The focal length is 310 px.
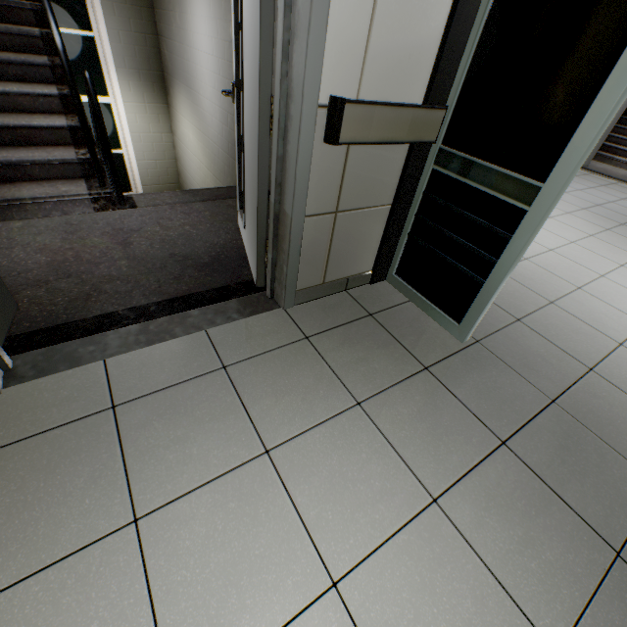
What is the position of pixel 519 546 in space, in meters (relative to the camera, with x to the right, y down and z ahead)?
(0.78, 0.88, 1.18)

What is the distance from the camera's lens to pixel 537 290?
2617 mm

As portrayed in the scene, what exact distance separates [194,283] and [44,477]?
1.25 meters

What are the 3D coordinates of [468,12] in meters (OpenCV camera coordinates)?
(0.70, -1.36, 1.42)

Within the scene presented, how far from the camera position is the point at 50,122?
8.43 ft

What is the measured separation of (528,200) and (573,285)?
182cm

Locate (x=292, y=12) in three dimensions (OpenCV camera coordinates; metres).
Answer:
(-0.08, -1.13, 1.18)

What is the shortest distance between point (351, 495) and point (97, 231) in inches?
100.0

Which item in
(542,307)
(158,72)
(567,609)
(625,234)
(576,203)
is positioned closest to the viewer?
(567,609)

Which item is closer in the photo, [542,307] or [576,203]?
[542,307]

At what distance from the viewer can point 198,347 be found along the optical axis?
169 cm

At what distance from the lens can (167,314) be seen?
1.84 metres

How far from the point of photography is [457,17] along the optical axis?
4.60ft

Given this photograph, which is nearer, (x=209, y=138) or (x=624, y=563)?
(x=624, y=563)

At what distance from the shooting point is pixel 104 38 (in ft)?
16.7

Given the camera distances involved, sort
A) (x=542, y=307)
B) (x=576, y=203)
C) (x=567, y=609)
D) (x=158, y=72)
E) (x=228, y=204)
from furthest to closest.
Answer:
(x=158, y=72) → (x=576, y=203) → (x=228, y=204) → (x=542, y=307) → (x=567, y=609)

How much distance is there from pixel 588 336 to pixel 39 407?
10.7 ft

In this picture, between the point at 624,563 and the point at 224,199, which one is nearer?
the point at 624,563

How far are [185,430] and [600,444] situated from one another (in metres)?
2.00

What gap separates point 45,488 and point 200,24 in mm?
4984

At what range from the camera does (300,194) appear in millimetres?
1544

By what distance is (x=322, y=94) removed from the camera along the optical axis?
4.36 ft

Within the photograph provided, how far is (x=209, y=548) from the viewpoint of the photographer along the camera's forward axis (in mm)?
1057
